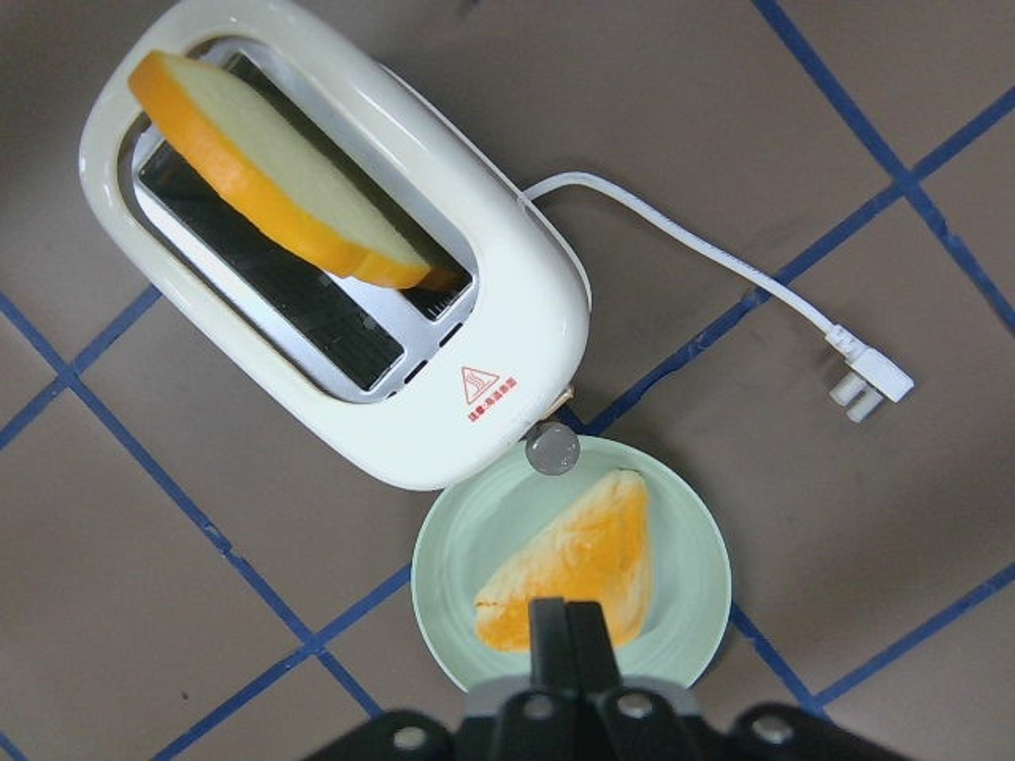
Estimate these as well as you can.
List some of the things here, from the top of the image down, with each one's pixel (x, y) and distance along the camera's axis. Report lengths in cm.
1. toy bread slice: [219, 124]; 23.1 cm
2. white toaster: [419, 389]; 30.4 cm
3. light green plate: [476, 523]; 47.3 cm
4. toy bread slice: [598, 549]; 42.9 cm

